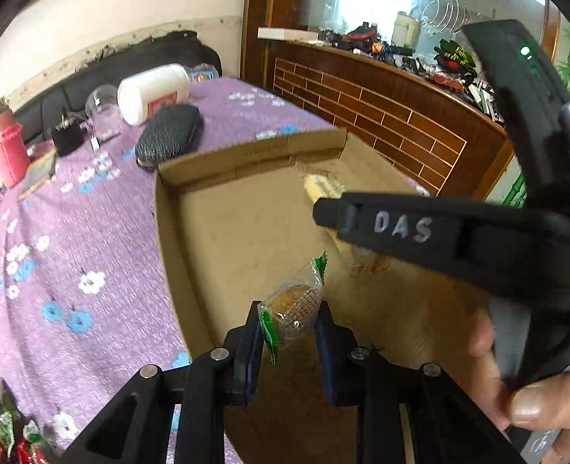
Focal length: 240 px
For this image, determine the depth of pixel [374, 175]. I need it in mm. Answer: 232
For this image, determine the depth of pixel [117, 350]. I need it in mm. Answer: 116
For this image, determine the depth of pixel [318, 81]. I need it in mm. Answer: 857
For this image, determine the depth of pixel [210, 305]. I need it in mm. Answer: 148
For this image, determine the depth of pixel [413, 304]. I need it in mm. Answer: 159
For this image, determine the depth of pixel [198, 276]. I need it in mm. Answer: 161
